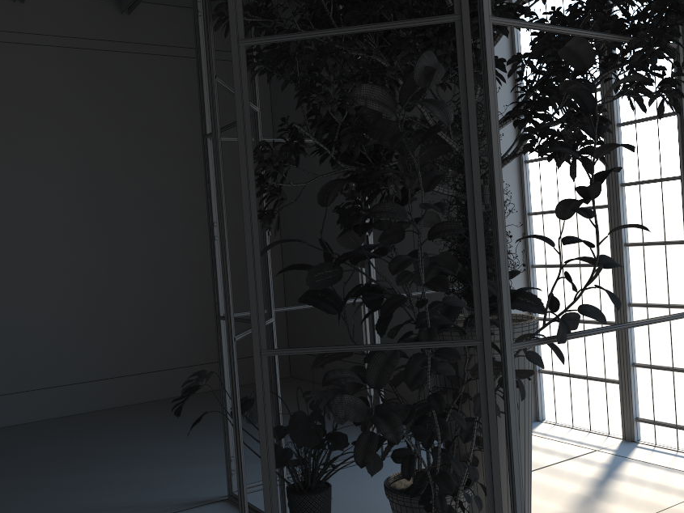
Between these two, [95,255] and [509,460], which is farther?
[95,255]

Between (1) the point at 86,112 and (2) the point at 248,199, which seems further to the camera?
(1) the point at 86,112

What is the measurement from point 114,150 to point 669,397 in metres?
5.72

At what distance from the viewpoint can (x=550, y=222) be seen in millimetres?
5649

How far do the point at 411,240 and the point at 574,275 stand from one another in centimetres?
155

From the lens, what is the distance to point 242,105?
8.25ft

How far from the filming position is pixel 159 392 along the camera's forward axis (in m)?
7.74

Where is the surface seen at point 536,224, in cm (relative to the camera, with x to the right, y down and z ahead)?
(155, -25, 577)

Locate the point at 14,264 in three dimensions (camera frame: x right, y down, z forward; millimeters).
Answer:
(-3221, 76, 6984)

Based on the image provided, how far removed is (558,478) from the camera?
4.45 meters

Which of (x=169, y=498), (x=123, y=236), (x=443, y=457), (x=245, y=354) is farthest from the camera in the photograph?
(x=245, y=354)

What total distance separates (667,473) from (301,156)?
5.02m

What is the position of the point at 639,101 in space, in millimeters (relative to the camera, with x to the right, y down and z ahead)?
(1288, -671, 3148)

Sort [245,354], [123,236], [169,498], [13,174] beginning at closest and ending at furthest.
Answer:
[169,498] → [13,174] → [123,236] → [245,354]

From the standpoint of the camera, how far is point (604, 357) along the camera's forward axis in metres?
5.31

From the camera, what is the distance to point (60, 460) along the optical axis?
18.2ft

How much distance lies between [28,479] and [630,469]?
13.5 ft

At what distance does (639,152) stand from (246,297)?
476cm

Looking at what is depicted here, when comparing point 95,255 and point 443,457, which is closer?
point 443,457

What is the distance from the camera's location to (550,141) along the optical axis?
2.98m

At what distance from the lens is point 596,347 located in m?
5.36

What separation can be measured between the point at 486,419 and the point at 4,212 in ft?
19.6

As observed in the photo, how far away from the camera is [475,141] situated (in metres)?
2.42
